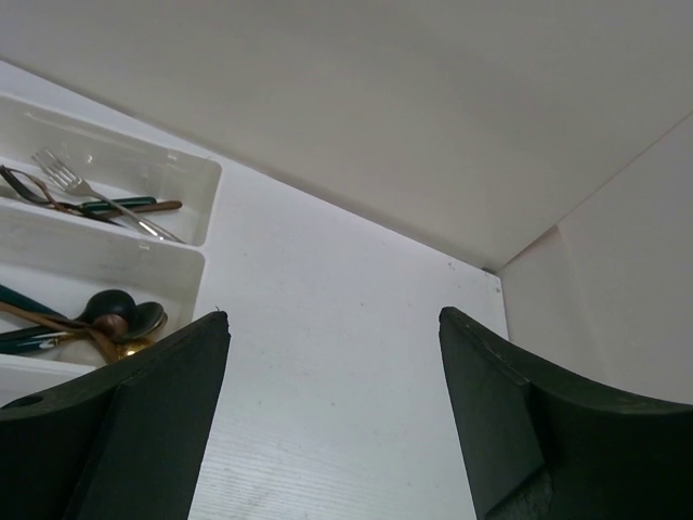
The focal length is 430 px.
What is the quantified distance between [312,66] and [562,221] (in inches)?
17.76

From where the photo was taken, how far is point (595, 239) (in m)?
0.608

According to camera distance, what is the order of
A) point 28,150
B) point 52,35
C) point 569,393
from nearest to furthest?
point 569,393 → point 28,150 → point 52,35

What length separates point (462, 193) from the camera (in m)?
0.664

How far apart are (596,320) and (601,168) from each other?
0.215 meters

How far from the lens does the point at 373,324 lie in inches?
23.32

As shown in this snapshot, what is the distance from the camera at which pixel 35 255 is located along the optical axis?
0.418 m

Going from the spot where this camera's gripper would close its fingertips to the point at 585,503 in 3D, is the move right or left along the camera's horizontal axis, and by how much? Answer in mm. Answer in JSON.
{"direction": "right", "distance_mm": 40}

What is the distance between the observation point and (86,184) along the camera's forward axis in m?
0.496

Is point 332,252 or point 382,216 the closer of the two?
point 332,252

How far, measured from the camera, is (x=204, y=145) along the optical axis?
650 millimetres

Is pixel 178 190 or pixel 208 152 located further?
pixel 208 152

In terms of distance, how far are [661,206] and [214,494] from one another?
60.1cm

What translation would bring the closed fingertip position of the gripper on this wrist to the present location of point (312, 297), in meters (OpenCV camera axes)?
(-0.043, 0.026, 0.425)

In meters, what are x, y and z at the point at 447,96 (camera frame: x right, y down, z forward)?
(0.127, -0.213, 0.547)

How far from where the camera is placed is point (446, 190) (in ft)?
2.172

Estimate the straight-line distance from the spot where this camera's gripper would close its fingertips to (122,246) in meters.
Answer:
0.340

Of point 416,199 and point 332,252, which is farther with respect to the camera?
point 416,199

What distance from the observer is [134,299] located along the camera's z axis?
0.462m

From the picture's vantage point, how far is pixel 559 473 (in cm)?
6.5

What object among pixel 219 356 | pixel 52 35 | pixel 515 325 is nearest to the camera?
pixel 219 356

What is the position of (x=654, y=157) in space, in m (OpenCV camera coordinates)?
(0.400, -0.138, 0.553)

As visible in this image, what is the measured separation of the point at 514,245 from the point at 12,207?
27.04 inches

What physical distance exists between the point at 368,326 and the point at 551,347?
27.1 cm

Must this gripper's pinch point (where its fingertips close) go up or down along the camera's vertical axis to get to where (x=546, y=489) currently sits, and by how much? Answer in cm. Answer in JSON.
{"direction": "down", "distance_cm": 1.8}

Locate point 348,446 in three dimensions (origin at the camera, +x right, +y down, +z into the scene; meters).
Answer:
(0.000, 0.206, 0.478)

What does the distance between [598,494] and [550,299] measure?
65.3 centimetres
